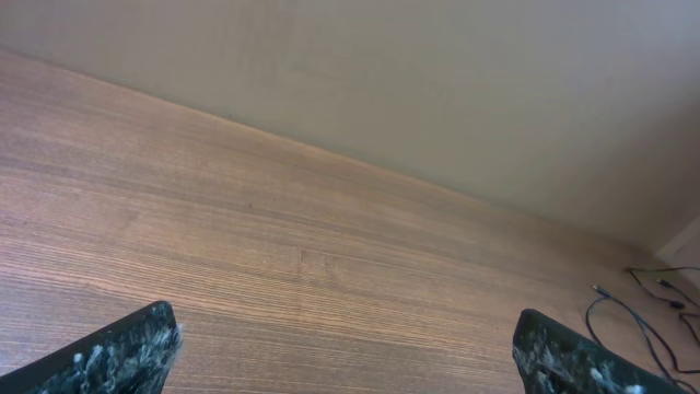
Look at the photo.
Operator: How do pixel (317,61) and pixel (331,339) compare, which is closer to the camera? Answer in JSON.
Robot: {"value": "pixel (331,339)"}
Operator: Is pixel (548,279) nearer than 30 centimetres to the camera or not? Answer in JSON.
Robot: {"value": false}
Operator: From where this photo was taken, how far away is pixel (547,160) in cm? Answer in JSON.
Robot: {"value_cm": 71.6}
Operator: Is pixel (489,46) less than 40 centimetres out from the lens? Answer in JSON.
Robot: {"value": false}
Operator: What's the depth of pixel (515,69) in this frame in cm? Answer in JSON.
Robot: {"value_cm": 60.5}
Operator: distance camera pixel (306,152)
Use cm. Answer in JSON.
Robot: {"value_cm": 58.9}
